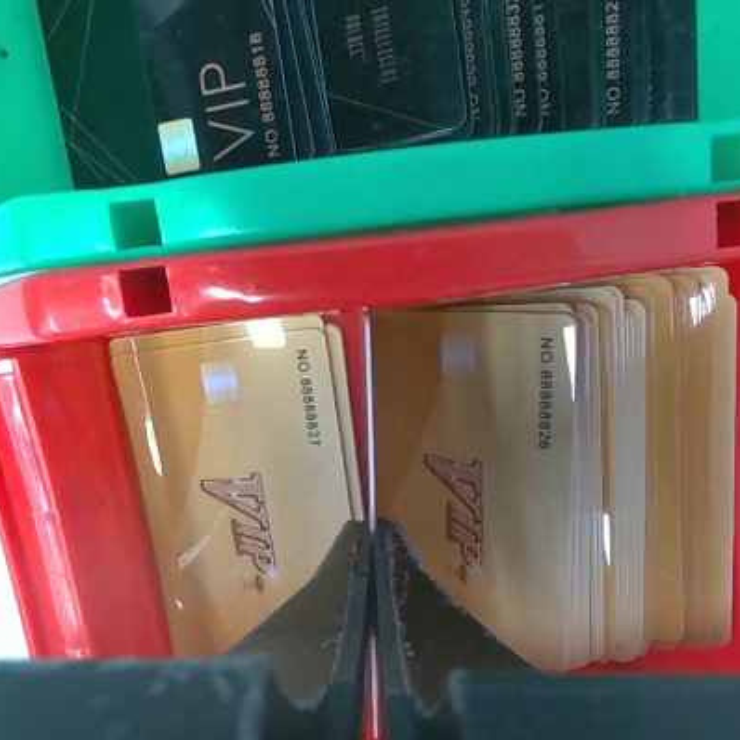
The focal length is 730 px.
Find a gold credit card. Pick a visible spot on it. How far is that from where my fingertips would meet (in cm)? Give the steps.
Where the fingertips would meet: pixel (372, 541), depth ≈ 14.9 cm
Gold credit card: pixel (231, 417), depth ≈ 18.3 cm
Ahead = object depth − fingertip depth = 18.3 − 14.9 = 3.4 cm
Right of the fingertips ≈ -3.6 cm
Down from the fingertips ≈ -2.7 cm
Total distance = √(ahead² + right² + down²) = √(3.4² + (-3.6)² + (-2.7)²) = 5.6 cm
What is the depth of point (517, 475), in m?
0.17
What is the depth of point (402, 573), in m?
0.11
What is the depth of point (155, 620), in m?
0.19
